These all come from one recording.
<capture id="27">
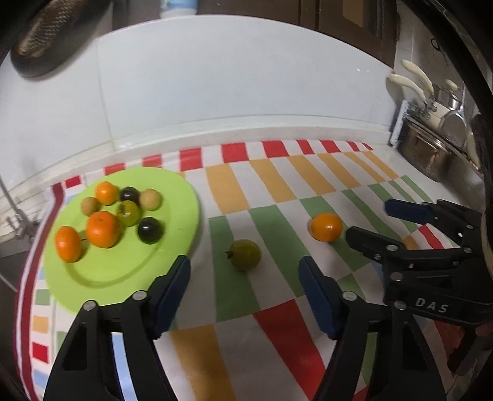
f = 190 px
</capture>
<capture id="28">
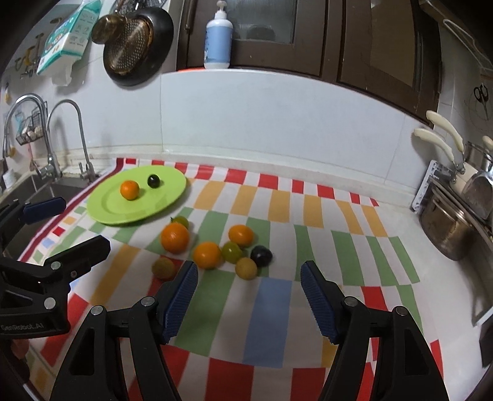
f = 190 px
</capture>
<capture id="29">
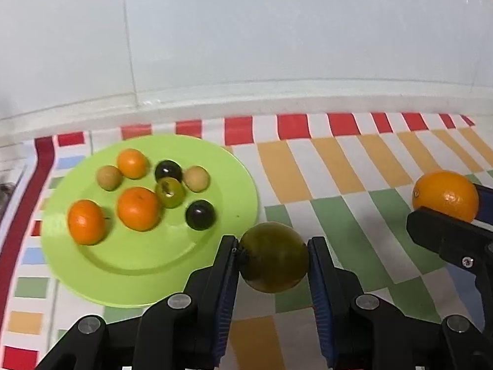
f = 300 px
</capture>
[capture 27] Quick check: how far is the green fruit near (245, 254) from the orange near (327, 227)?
That's roughly 8.7 centimeters.

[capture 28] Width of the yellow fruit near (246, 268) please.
2.8 centimeters wide.

